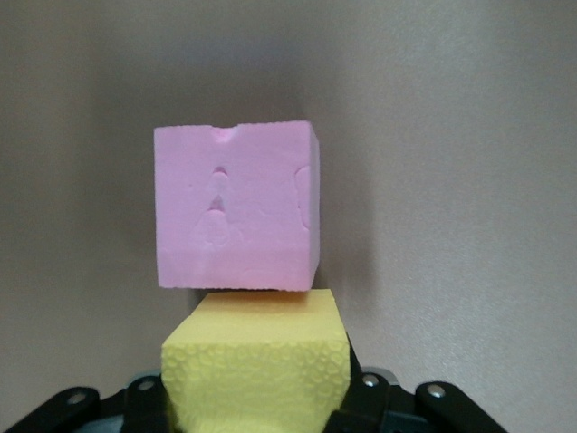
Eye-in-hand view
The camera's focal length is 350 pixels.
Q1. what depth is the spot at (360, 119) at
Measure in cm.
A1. 17.7

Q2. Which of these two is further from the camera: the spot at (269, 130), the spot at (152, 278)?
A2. spot at (152, 278)

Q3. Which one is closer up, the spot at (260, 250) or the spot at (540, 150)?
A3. spot at (260, 250)

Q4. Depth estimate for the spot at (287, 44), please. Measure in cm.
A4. 18.1

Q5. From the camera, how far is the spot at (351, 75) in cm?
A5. 17.7

